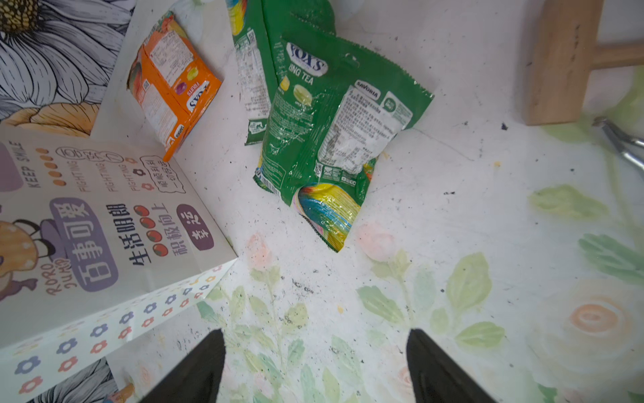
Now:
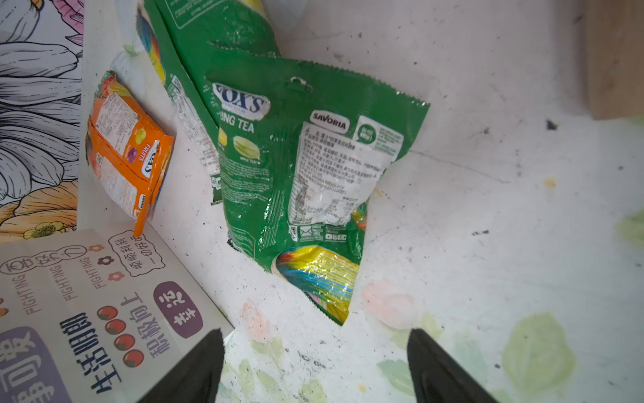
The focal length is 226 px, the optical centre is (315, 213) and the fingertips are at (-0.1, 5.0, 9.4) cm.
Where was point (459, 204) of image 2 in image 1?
[439, 171]
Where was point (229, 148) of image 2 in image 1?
[288, 93]
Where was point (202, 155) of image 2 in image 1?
[249, 101]
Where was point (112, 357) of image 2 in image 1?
[145, 243]
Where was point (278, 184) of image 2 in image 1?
[316, 130]
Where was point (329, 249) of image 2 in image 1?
[342, 188]
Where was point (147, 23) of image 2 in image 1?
out of view
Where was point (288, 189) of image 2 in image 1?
[323, 135]
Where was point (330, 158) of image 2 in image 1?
[362, 115]
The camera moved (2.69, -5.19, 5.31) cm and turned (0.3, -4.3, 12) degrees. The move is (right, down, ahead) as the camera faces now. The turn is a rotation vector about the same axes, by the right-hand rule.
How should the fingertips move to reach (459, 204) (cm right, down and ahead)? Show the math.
Match in image 1: (439, 171)
Lens distortion: small
Corrected for the turn = (439, 171) rotated by (-0.3, 4.3, -12) degrees = (450, 143)
Parallax in y = 143 − 204 = -61 px
Pixels from centre = 143 − 213 = -70 px
Depth = (focal length × move down − pixels from centre × move ahead) / parallax = (226 × (-5.19) − (-70) × 5.31) / (-61) = (-1172.94 − (-371.7)) / (-61) = -801.24 / (-61) = 13.1 cm
Right of the camera = (x − centre x) × depth / focal length = (459 − 315) × 13.1 / 226 = 8.3 cm
Down from the camera = (y − centre y) × depth / focal length = (204 − 213) × 13.1 / 226 = -0.5 cm
From the fingertips = (right, down, depth) − fingertips = (8.3, -0.5, 13.1) − (-0.1, 5.0, 9.4) = (8.4, -5.5, 3.7) cm
If I closed now, would that point be between the fingertips? no
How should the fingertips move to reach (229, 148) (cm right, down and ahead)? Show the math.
Match in image 1: (288, 93)
Lens distortion: small
Corrected for the turn = (288, 93) rotated by (-0.3, 4.3, -12) degrees = (281, 102)
Parallax in x = 281 − 229 = 52 px
Pixels from centre = 281 − 315 = -34 px
Depth = (focal length × move right − pixels from centre × move ahead) / parallax = (226 × 2.69 − (-34) × 5.31) / 52 = (607.94 − (-180.54)) / 52 = 788.48 / 52 = 15.2 cm
Right of the camera ≈ -5.8 cm
Down from the camera ≈ -4.1 cm
From the fingertips = (right, down, depth) − fingertips = (-5.8, -4.1, 15.2) − (-0.1, 5.0, 9.4) = (-5.7, -9.1, 5.8) cm
If I closed now, would that point be between the fingertips? no
